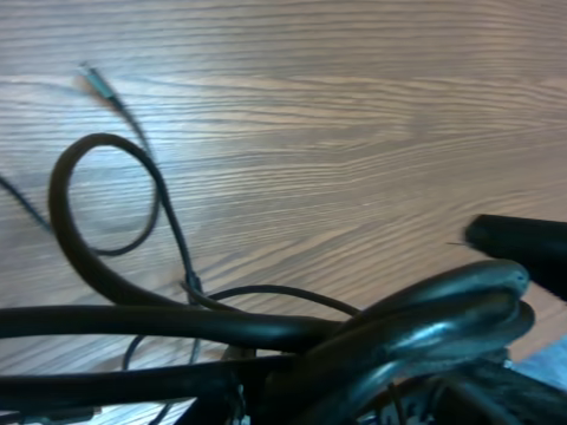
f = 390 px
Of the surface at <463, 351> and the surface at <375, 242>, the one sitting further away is the surface at <375, 242>.
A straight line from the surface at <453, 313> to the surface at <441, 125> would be 0.458 m long.
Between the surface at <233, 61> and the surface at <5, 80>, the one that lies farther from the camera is the surface at <233, 61>.
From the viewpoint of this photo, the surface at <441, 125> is 0.490 m away.
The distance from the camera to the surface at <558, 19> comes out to 0.610 m.
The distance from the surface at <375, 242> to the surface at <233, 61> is 0.248 m.
